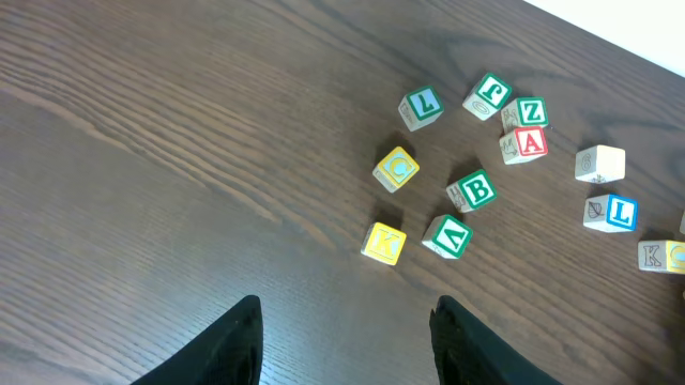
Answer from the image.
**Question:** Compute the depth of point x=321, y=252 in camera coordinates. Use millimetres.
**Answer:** 331

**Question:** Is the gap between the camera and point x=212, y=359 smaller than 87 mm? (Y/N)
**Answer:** Y

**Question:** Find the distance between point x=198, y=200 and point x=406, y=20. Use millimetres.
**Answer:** 290

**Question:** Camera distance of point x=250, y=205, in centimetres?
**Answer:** 33.3

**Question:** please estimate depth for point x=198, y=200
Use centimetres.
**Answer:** 32.9

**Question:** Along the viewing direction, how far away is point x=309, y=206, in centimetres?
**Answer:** 33.8

